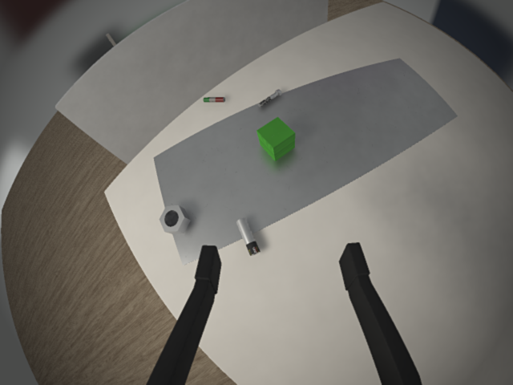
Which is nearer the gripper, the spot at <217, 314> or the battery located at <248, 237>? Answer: the battery located at <248, 237>
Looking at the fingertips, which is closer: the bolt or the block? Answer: the block
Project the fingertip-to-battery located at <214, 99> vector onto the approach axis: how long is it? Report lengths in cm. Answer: 32.3 cm
